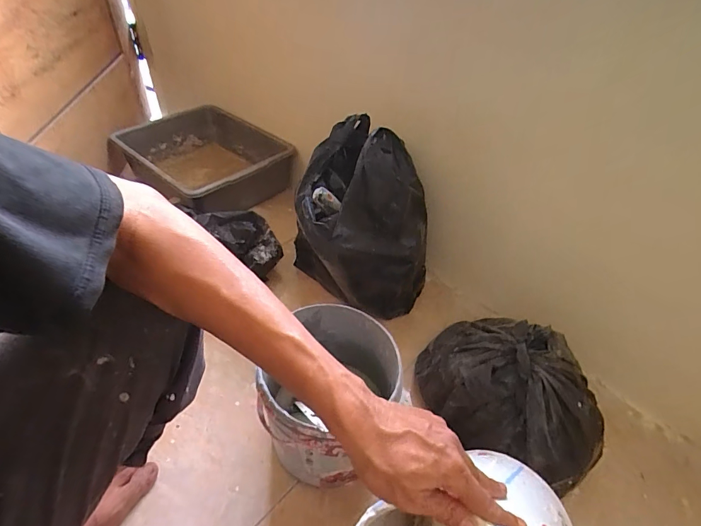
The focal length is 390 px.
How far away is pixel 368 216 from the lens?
607 mm

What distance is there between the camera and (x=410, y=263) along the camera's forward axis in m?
0.641

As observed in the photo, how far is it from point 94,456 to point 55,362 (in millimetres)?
80

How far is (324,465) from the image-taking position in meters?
0.475

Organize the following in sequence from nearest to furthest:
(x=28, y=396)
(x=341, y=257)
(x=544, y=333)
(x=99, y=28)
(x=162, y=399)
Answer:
1. (x=28, y=396)
2. (x=162, y=399)
3. (x=544, y=333)
4. (x=341, y=257)
5. (x=99, y=28)

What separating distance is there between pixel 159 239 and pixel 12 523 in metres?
0.230

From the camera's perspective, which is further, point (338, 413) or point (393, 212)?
point (393, 212)

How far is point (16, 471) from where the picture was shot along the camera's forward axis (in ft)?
0.928

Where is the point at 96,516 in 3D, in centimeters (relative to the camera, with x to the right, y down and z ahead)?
(-30.4, 30.3, 46.9)

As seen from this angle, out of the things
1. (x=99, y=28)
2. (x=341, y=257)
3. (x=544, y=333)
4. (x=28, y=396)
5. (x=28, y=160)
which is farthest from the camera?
(x=99, y=28)

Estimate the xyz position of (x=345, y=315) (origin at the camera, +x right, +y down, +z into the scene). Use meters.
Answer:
(-0.007, 0.069, 0.521)

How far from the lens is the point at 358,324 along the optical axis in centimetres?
52.0

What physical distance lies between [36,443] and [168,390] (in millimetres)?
92

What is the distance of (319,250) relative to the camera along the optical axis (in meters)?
0.636

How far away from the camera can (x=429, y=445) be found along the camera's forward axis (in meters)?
0.301

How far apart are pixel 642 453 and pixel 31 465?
73.8cm

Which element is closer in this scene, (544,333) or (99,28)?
(544,333)

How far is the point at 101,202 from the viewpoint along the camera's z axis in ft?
0.863

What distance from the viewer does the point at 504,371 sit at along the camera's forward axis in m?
0.530

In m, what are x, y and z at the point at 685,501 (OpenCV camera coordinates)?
(0.456, 0.324, 0.535)

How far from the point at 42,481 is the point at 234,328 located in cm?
17.8

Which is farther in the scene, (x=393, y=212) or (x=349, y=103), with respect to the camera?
(x=349, y=103)

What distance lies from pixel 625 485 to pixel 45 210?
0.733 metres
